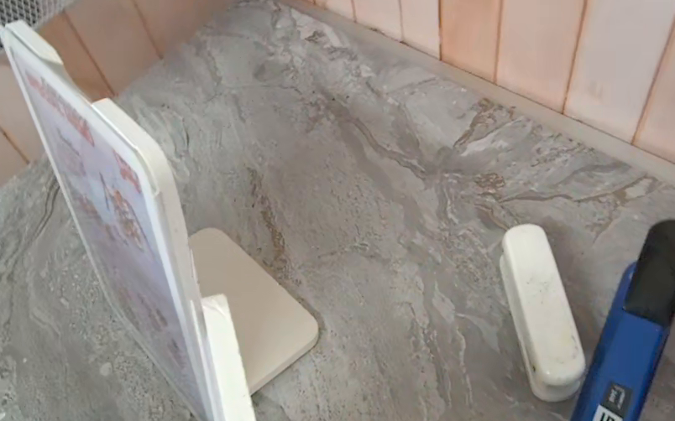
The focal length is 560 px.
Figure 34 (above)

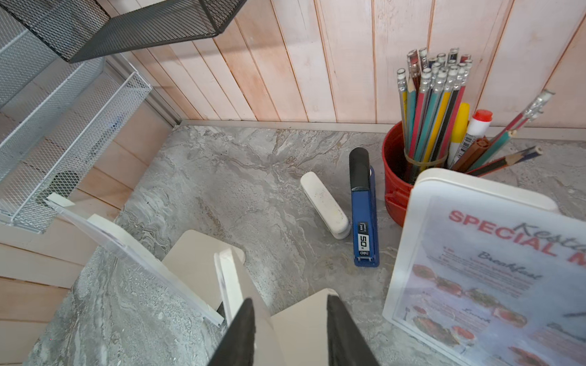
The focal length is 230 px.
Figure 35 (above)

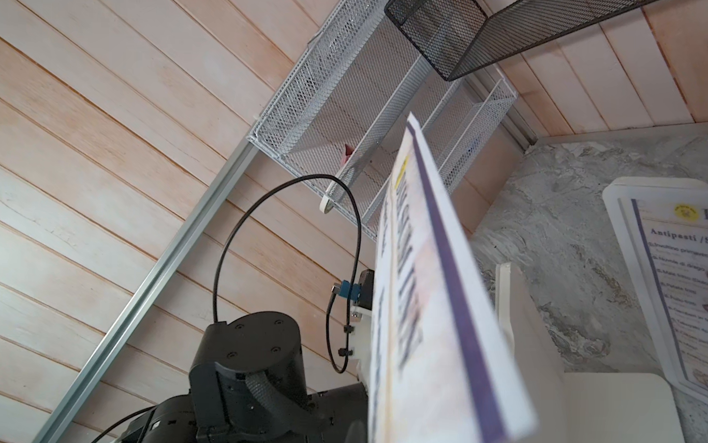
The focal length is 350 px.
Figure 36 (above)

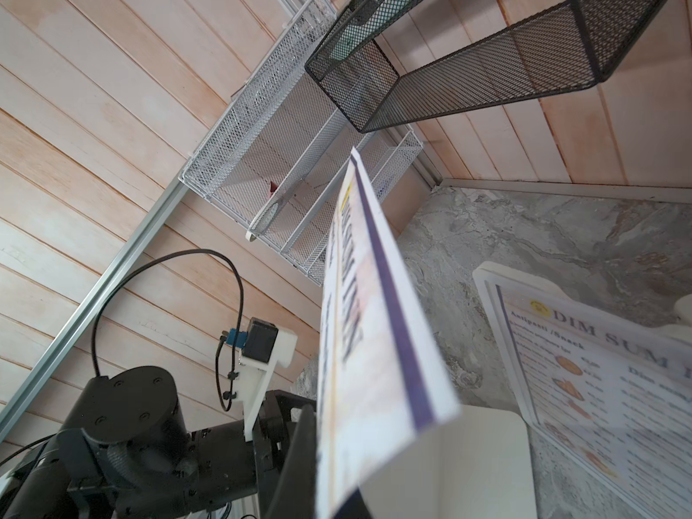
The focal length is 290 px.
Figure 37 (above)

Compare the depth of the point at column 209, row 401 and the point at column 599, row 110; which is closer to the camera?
the point at column 599, row 110
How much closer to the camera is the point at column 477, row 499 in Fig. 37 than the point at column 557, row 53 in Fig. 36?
8.3 in
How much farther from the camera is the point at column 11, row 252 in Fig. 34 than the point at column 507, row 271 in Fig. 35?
15.3 in
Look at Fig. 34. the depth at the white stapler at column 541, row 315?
13.4 in
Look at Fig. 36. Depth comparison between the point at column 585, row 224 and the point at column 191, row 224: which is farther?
the point at column 191, row 224
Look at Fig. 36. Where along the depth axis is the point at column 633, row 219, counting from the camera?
9.6 in
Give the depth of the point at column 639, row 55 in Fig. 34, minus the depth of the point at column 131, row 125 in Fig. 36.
-4.6 in
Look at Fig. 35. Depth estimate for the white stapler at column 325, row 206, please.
13.5 in
